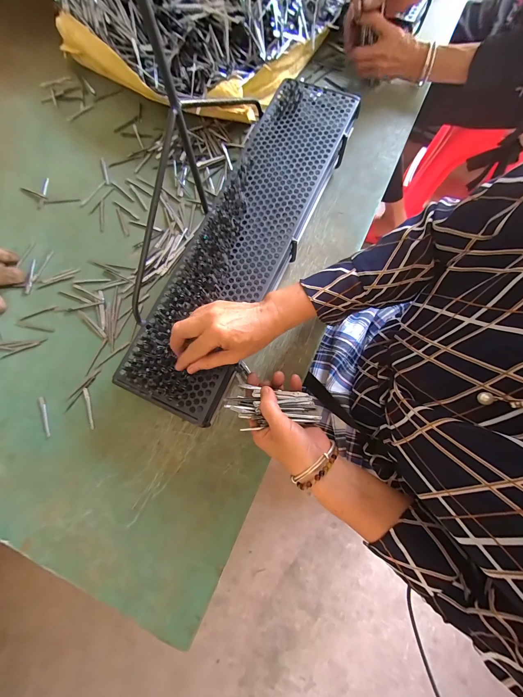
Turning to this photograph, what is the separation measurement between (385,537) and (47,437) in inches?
19.11

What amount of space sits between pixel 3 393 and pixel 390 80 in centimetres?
94.4

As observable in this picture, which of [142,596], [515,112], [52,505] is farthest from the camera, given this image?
[515,112]

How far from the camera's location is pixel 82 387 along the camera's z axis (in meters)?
0.446

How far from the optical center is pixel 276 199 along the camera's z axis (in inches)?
17.42

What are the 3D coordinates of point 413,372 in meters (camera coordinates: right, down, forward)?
(0.158, 0.025, 0.287)

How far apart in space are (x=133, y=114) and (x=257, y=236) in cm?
44.2

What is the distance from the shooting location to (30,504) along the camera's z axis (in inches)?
15.99

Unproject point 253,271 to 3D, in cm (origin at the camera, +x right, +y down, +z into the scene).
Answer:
(-1.2, -11.4, 41.1)

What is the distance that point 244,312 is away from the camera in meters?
0.320

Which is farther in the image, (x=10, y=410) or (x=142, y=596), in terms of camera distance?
(x=10, y=410)

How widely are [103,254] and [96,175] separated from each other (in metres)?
0.178

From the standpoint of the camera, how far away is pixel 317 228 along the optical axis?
1.665 feet

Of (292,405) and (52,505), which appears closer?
(292,405)

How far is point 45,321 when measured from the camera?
1.563 ft

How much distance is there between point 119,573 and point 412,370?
462mm

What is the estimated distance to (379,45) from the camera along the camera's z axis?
51.6 centimetres

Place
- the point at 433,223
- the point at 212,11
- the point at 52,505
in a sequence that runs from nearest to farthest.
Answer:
the point at 433,223 < the point at 52,505 < the point at 212,11

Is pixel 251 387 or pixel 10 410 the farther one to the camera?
pixel 10 410

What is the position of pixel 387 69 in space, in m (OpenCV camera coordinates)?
(0.252, -0.558, 0.552)

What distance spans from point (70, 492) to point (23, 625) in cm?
100.2

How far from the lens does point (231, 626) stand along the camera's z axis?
87.7 centimetres

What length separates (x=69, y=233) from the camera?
518 mm
